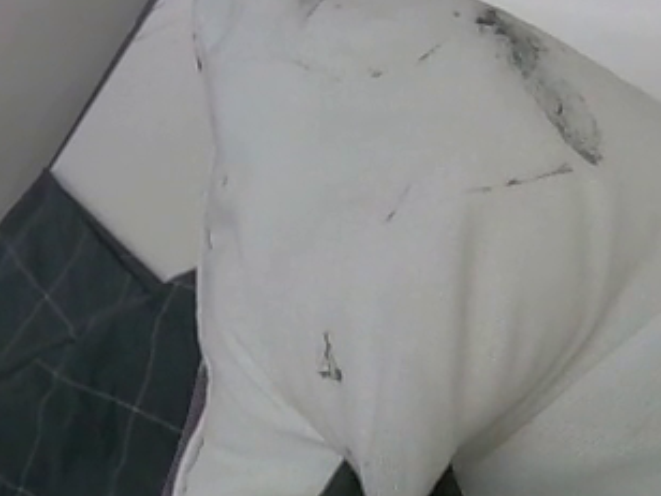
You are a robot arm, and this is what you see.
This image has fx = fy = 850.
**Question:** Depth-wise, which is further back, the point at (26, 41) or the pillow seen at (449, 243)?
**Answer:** The point at (26, 41)

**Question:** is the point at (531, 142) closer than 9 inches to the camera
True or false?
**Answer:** True

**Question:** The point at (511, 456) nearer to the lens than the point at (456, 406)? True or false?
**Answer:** False

